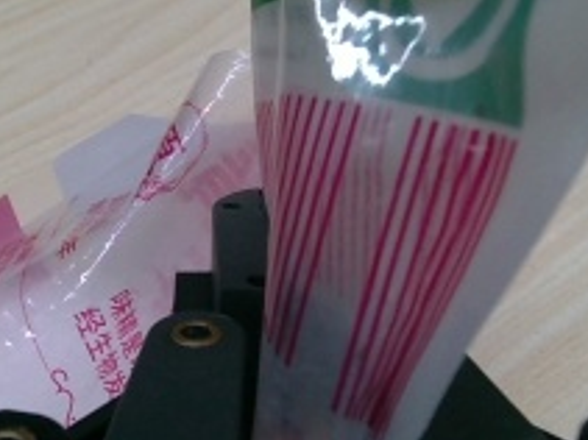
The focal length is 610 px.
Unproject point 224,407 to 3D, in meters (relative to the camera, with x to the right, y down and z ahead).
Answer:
(-0.008, 0.020, 0.064)

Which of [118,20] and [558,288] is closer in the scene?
[558,288]

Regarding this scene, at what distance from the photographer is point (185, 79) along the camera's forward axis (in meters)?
0.220

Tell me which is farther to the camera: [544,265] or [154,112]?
[154,112]

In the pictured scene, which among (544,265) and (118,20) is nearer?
(544,265)

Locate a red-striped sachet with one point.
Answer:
[385,229]

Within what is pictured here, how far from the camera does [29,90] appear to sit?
219mm

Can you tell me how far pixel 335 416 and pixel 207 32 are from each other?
19.5 centimetres

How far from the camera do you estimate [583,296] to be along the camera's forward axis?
6.66 inches

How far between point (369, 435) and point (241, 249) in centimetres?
4.1

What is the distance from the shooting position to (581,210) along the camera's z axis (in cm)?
18.5

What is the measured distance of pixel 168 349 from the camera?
0.240 ft

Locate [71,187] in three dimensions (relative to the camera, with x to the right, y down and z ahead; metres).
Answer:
(-0.073, -0.011, 0.191)

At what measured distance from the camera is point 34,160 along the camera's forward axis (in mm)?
199

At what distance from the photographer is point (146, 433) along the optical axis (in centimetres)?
5.9

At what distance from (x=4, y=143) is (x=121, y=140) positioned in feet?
0.141

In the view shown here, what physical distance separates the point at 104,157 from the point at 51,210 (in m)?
0.026

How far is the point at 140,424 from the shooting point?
6.0 centimetres
